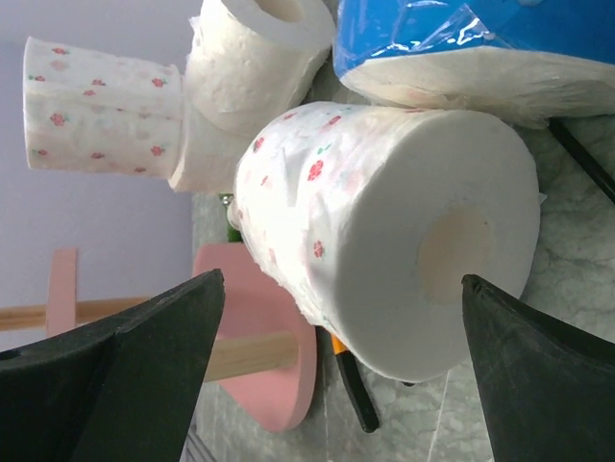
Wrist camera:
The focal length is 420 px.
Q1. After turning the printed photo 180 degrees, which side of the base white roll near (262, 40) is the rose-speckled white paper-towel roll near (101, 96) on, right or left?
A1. right

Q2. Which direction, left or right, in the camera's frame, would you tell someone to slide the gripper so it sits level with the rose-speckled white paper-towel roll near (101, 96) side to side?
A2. left

